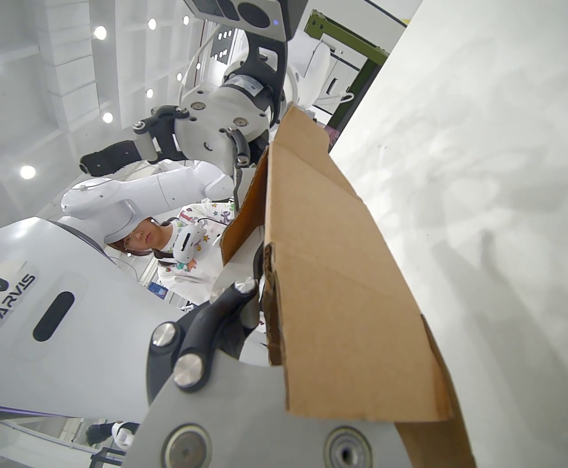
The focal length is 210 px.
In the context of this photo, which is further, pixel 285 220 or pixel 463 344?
pixel 463 344

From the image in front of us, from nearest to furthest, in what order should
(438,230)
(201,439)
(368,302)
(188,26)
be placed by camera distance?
(201,439) → (368,302) → (438,230) → (188,26)

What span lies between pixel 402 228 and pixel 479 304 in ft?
0.40

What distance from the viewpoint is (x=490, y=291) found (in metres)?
0.15

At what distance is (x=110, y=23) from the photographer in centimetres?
333.0

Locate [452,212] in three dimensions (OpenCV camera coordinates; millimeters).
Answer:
(176, -7, 202)

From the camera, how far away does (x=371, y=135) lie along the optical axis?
393 millimetres

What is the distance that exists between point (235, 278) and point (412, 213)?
0.817 feet

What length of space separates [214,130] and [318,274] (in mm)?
135

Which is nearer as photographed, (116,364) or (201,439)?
(201,439)

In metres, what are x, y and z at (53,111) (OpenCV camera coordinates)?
(-3.781, -1.808, 3.210)

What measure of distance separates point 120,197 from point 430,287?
22.38 inches

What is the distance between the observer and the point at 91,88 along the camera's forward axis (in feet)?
11.97

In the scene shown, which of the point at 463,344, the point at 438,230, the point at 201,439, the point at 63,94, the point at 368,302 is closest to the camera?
the point at 201,439

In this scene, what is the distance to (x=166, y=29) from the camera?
14.451 feet

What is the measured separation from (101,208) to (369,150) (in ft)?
1.81

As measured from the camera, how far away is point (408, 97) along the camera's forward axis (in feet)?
1.04

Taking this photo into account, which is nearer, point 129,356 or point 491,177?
point 491,177

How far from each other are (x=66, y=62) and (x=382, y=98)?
5.12 metres

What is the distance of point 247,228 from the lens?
11.3 centimetres

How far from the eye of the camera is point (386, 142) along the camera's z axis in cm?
34.1

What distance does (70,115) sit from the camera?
349.8 centimetres

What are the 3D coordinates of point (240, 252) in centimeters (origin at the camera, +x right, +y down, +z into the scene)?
(-1.9, 1.6, 10.2)
